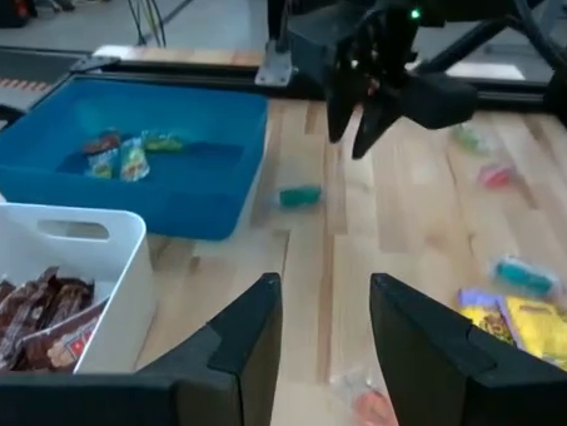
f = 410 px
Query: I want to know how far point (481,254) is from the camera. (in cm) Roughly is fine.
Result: roughly 38 cm
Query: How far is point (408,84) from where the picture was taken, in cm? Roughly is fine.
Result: roughly 30 cm
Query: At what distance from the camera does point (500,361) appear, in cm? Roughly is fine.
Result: roughly 6 cm
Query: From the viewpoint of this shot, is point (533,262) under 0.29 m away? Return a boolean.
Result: false
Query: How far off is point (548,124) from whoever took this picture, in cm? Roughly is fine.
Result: roughly 57 cm
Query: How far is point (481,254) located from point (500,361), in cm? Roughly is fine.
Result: roughly 36 cm
